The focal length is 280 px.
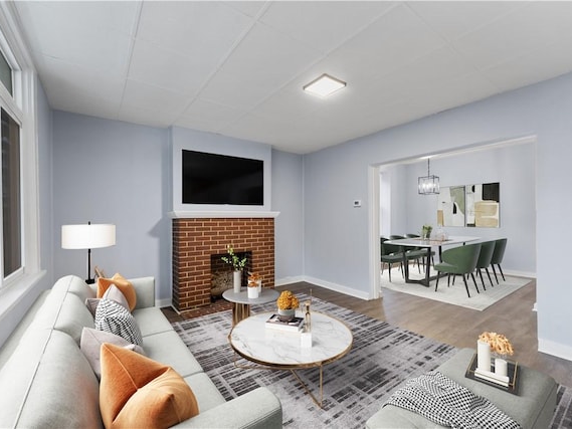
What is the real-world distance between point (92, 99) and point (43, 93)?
0.41 meters

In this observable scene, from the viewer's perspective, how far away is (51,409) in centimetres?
71

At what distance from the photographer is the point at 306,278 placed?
5474 mm

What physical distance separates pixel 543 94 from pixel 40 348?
401cm

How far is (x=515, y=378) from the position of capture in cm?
155

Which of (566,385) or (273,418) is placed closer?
(273,418)

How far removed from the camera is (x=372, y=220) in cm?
432

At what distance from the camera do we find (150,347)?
1.84 metres

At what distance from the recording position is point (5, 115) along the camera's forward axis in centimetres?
185

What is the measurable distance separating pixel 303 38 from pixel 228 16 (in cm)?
53

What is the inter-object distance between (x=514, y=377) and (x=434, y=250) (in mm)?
6103

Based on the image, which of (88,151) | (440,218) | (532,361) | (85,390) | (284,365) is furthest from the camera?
(440,218)

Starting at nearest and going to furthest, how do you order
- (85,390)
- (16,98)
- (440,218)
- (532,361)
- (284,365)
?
(85,390)
(284,365)
(16,98)
(532,361)
(440,218)

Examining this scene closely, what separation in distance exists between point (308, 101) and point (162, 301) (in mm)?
3306

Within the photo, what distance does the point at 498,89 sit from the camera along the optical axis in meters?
2.81

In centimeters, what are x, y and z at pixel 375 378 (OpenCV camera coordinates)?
(70, 129, 221)

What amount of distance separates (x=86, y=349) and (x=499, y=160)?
7.64 meters

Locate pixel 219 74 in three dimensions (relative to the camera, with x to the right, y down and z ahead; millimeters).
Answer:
(-584, -1229, 2444)

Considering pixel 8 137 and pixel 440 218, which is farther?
pixel 440 218

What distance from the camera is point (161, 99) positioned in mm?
2962

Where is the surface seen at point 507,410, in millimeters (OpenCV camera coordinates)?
(1040, 922, 1336)

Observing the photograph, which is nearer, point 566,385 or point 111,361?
point 111,361

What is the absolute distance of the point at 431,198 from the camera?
7.37 metres
